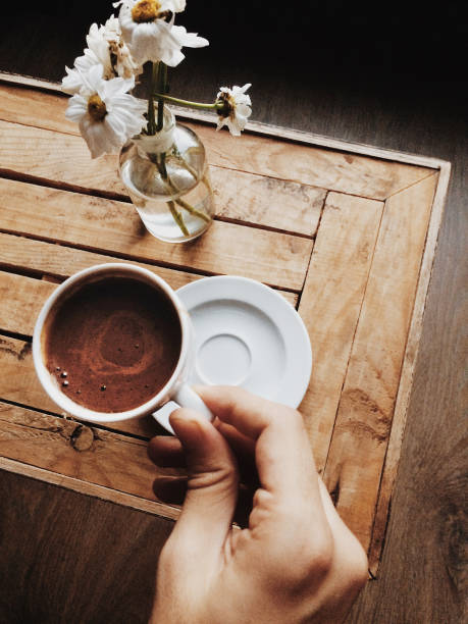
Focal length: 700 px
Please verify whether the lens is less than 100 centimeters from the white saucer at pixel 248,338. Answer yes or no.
Yes.
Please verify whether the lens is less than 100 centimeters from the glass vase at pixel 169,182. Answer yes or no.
Yes.
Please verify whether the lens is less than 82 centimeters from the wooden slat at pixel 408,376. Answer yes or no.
Yes.
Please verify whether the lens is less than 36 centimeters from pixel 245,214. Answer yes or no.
No.
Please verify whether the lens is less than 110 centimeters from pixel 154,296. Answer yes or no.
Yes.
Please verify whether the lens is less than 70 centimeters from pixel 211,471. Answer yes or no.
Yes.
